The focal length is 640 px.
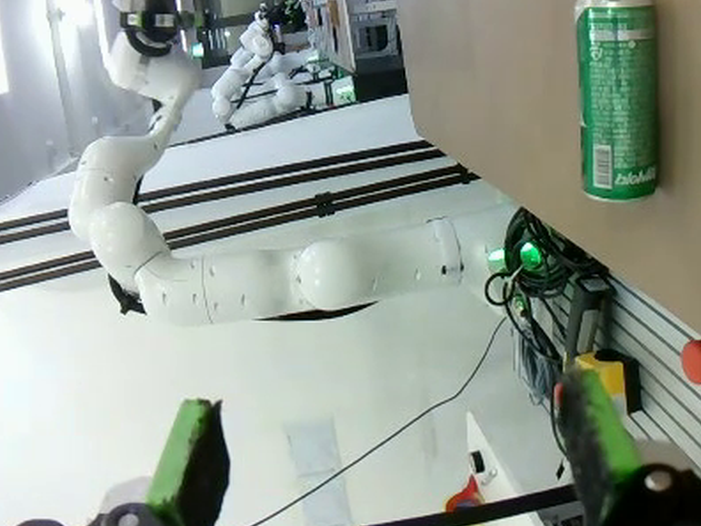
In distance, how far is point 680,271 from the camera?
0.405m

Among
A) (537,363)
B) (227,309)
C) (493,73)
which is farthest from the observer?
(537,363)

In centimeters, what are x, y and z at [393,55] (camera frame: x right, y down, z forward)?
(23.2, -114.5, 339.9)

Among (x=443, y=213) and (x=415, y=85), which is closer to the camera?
(x=415, y=85)

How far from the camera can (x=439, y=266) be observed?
3.294 feet

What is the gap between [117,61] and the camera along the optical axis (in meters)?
1.097

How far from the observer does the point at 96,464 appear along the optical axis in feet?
7.010

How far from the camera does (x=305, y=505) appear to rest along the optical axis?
2507 mm

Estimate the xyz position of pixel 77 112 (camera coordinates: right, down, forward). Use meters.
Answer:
(-1.825, -0.964, 3.887)

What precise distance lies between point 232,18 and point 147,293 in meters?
6.038

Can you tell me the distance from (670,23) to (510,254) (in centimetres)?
62.8

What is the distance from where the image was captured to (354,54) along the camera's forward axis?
3118mm

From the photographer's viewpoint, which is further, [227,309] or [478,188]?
[478,188]

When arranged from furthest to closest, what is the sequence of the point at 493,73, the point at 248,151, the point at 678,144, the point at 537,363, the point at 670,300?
the point at 248,151, the point at 537,363, the point at 493,73, the point at 670,300, the point at 678,144

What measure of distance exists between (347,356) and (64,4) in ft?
10.488

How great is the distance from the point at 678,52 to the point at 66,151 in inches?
153.69

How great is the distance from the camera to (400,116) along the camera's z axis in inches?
79.48

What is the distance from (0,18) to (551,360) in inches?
126.60

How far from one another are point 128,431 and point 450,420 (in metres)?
1.200

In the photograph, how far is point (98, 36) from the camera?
4.408 m

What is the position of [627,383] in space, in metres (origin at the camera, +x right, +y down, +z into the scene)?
(0.358, 0.162, 0.769)

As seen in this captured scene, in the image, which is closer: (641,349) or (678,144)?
(678,144)

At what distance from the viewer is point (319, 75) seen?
126.93 inches
